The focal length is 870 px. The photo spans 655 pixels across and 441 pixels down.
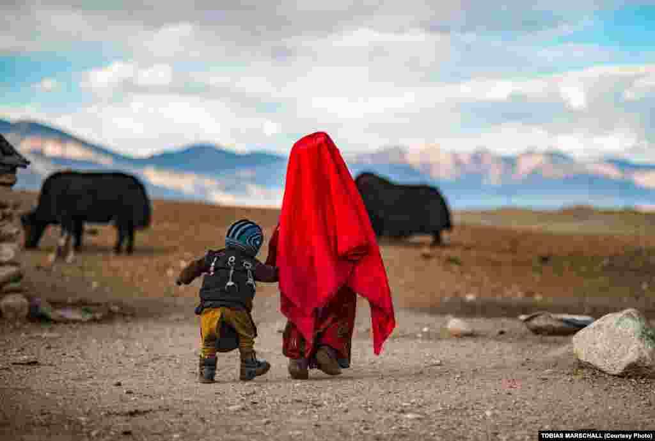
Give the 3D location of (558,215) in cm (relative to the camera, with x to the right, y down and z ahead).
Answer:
(1229, -27, 4631)

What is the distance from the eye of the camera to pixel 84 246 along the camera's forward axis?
73.5ft

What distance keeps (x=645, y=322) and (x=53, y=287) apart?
1116 cm

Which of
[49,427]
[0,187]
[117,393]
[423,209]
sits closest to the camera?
[49,427]

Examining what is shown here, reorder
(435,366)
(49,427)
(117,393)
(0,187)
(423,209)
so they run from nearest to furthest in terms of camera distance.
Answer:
(49,427) < (117,393) < (435,366) < (0,187) < (423,209)

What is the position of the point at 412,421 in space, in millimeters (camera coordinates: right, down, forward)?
(632, 1485, 6426)

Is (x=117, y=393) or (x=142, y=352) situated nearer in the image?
(x=117, y=393)

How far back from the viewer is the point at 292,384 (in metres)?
7.95

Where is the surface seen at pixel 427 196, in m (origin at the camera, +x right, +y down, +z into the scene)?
(2.90, -0.69, 25.19)

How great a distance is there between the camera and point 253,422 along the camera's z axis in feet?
20.7

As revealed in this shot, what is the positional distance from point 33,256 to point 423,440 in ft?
53.1

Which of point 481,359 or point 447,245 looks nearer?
point 481,359

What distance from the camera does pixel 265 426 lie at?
621 cm

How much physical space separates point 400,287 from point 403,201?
741cm

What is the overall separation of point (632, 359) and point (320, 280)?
10.2 ft

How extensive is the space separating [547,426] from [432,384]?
5.91 ft

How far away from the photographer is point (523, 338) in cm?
1214

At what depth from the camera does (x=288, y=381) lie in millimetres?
8172

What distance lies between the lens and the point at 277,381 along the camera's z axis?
8164mm

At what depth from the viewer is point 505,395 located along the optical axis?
295 inches

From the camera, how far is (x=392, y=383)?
8.10 meters

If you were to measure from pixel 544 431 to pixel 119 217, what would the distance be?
15782mm

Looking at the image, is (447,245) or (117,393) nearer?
(117,393)
